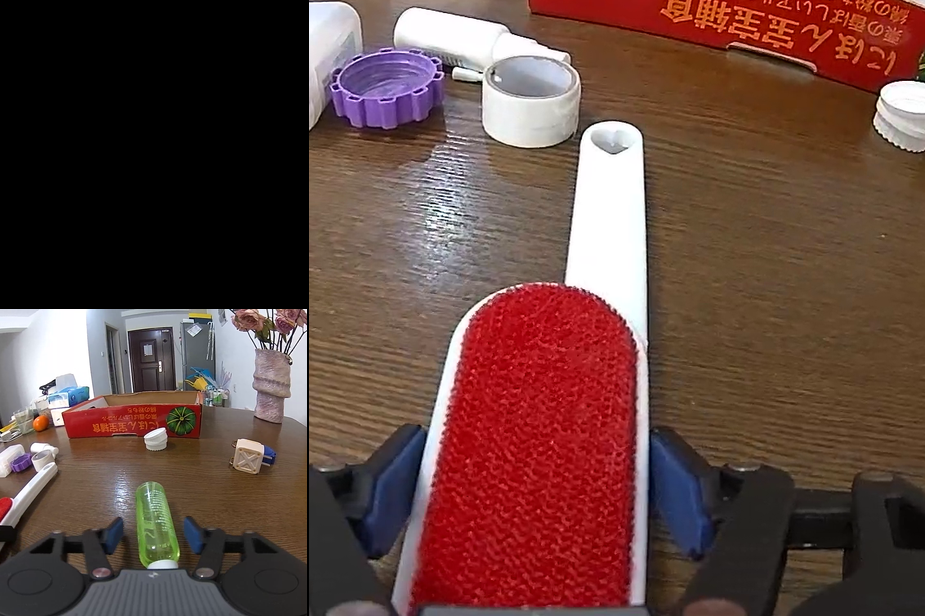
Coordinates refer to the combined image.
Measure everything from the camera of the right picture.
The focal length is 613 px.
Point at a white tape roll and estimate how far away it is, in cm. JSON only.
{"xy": [530, 102], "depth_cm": 25.0}
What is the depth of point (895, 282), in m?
0.226
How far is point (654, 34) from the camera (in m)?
0.361
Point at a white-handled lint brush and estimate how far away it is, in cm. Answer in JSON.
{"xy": [542, 446], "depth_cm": 12.9}
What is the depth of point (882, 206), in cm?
26.0
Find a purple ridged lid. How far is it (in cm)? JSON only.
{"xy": [386, 86], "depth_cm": 27.8}
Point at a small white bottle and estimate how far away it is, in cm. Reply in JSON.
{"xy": [459, 39], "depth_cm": 29.2}
